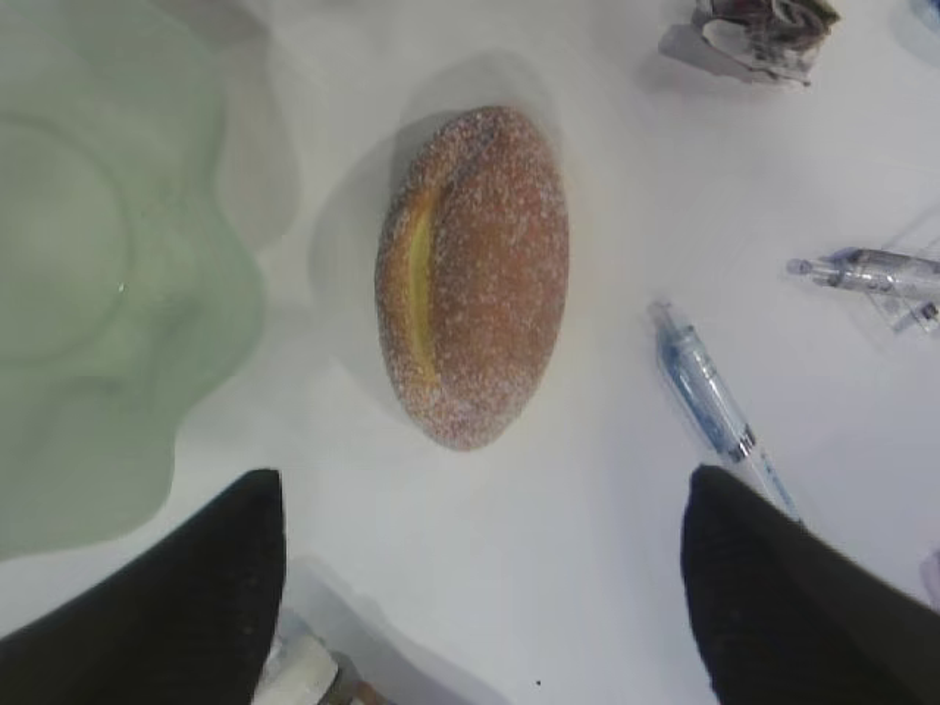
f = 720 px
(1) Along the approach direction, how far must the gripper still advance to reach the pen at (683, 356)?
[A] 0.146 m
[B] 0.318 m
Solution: A
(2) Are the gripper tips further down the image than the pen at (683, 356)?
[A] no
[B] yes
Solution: B
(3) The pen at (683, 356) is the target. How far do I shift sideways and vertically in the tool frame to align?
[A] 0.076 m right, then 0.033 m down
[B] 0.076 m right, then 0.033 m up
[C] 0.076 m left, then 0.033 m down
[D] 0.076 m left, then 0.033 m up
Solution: A
